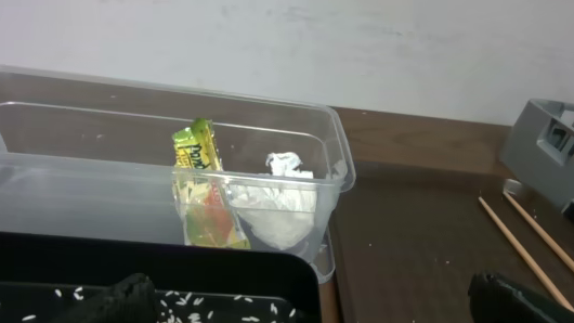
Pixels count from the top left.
Input: My fingers vs the dark brown serving tray near x=418, y=237: how far apart, left to right, in mm? A rough figure will do.
Output: right 111 millimetres
Input: Are my fingertips within 100 millimetres of the black tray near x=18, y=265? (yes/no)
Output: no
Input: Along the gripper's forward direction, how far do the fingertips have left to the dark brown serving tray near x=418, y=237, in mm? A rough figure will do.
Output: 224 millimetres
